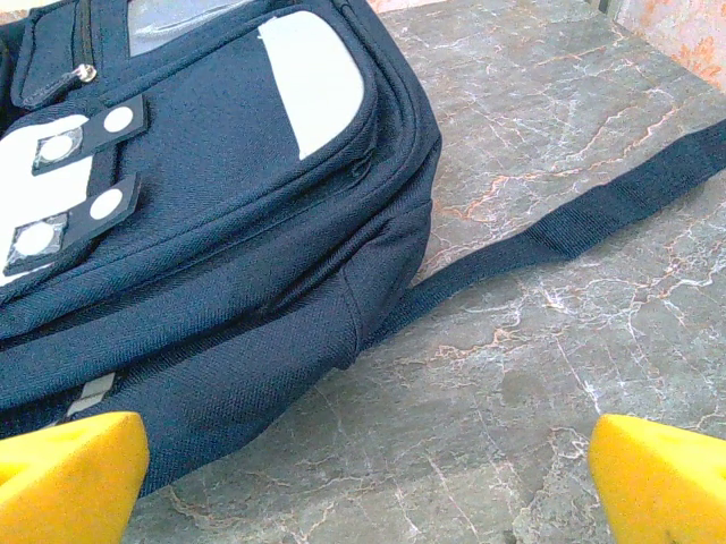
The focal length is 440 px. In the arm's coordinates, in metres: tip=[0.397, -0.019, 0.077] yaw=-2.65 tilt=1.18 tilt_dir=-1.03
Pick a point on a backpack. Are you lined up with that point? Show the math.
Backpack: at (216, 187)
Going straight down, the gripper lands at: (391, 508)
Error right in the picture ≈ -0.057 m
Error up in the picture ≈ 0.095 m
Picture right, in the arm's axes = (cos(yaw), sin(yaw)) = (cos(-2.65), sin(-2.65)) = (-0.882, -0.472)
Picture up, in the arm's axes = (-sin(yaw), cos(yaw)) = (0.472, -0.882)
Move = error right * picture right + error up * picture up = -0.057 * (-0.882, -0.472) + 0.095 * (0.472, -0.882) = (0.095, -0.057) m
Target = tip + move = (0.397, -0.019) + (0.095, -0.057) = (0.492, -0.076) m
Distance to move = sqrt(0.095^2 + (-0.057)^2) = 0.111 m
Lined up (within 0.02 m)? 0.111 >= 0.02, so no
